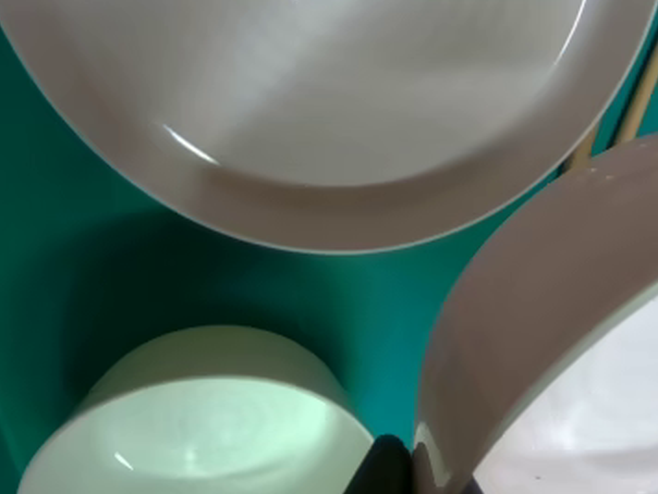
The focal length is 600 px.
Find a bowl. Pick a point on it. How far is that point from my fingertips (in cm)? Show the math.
Where the fingertips would meet: pixel (410, 464), depth ≈ 9.5 cm
Bowl: pixel (333, 74), depth ≈ 18.9 cm
Forward = object depth - fingertip depth = 18.9 - 9.5 = 9.4 cm
Right of the fingertips ≈ -2.5 cm
Down from the fingertips ≈ -8.9 cm
Distance = √(forward² + right² + down²) = √(9.4² + (-2.5)² + (-8.9)²) = 13.2 cm
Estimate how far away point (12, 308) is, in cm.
20.3
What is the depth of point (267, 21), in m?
0.177
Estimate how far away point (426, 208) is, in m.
0.203
